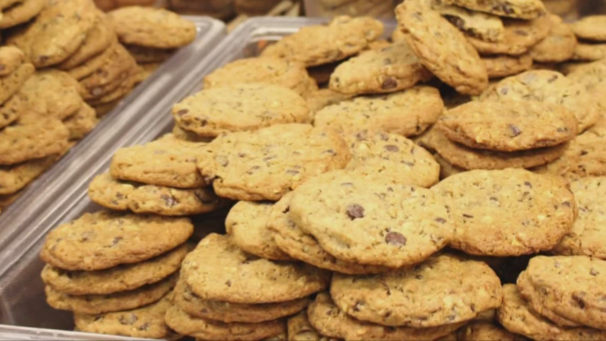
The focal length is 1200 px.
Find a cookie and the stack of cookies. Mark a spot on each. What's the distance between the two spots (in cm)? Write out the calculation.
Cookie: at (420, 292), depth: about 65.4 cm
Stack of cookies: at (239, 292), depth: about 67.3 cm
Difference across the image: about 9.9 cm
Depth difference = 67.3 - 65.4 = 1.9 cm
Total distance = sqrt(difference across the image^2 + depth difference^2) = sqrt(9.9^2 + 1.9^2) = 10.1 cm
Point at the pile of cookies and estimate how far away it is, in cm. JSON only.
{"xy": [115, 270], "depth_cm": 73.7}
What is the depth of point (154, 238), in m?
0.734
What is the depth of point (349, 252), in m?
0.640
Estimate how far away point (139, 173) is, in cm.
75.3
